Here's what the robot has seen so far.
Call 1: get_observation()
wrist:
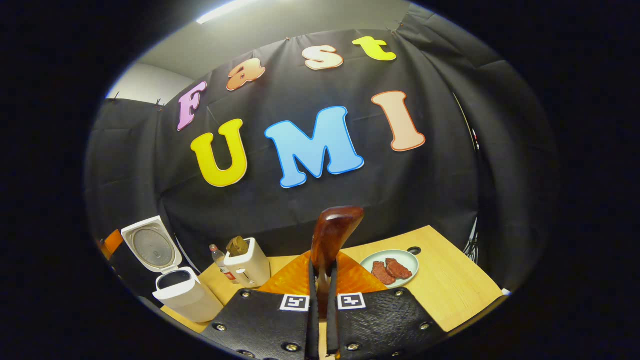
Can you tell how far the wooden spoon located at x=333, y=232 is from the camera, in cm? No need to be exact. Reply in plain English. The camera sees the wooden spoon located at x=333, y=232 at a depth of 9 cm.
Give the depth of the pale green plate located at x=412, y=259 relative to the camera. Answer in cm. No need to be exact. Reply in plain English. Seen from the camera, the pale green plate located at x=412, y=259 lies at a depth of 41 cm.
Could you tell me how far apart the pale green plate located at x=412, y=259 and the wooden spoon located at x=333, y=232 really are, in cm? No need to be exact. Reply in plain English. The 3D distance between the pale green plate located at x=412, y=259 and the wooden spoon located at x=333, y=232 comes to 50 cm.
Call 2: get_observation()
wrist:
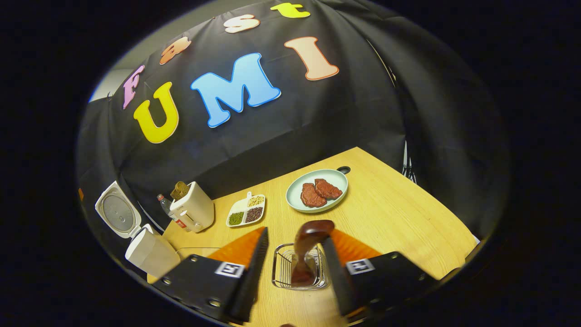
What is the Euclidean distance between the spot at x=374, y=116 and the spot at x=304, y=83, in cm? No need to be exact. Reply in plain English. The vector from the spot at x=374, y=116 to the spot at x=304, y=83 has a length of 37 cm.
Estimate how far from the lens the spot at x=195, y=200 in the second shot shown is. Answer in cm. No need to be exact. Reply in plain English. The camera is separated from the spot at x=195, y=200 in the second shot shown by 47 cm.
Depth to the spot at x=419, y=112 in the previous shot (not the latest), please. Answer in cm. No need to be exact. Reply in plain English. The scene depth at the spot at x=419, y=112 in the previous shot (not the latest) is 56 cm.
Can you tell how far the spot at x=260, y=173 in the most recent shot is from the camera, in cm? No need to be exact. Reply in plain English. Seen from the camera, the spot at x=260, y=173 in the most recent shot lies at a depth of 68 cm.
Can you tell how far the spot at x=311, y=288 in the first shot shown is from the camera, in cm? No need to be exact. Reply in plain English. The spot at x=311, y=288 in the first shot shown appears at a camera distance of 7 cm.
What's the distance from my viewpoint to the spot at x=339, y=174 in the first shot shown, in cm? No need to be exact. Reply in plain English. Seen from the camera, the spot at x=339, y=174 in the first shot shown lies at a depth of 65 cm.
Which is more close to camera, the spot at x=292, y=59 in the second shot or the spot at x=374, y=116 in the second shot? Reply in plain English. Comparing the spot at x=292, y=59 in the second shot and the spot at x=374, y=116 in the second shot, the smaller distance from the camera belongs to the spot at x=292, y=59 in the second shot.
